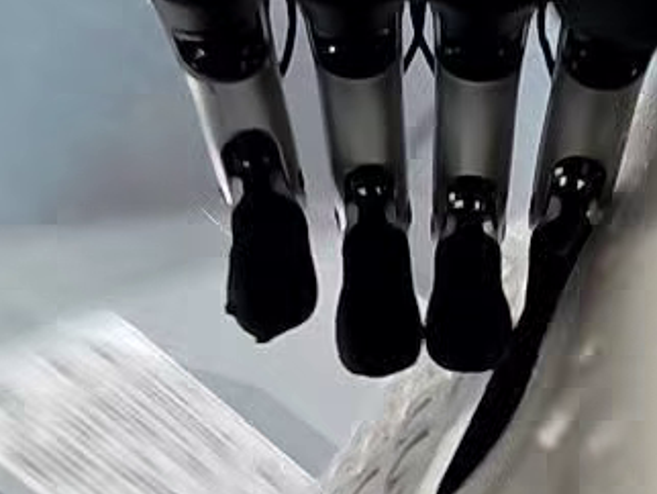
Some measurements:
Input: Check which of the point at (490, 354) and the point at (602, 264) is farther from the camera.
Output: the point at (490, 354)
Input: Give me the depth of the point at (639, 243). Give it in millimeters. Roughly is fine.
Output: 71 mm
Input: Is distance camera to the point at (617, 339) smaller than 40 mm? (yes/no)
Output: no
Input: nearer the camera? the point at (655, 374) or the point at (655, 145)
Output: the point at (655, 374)
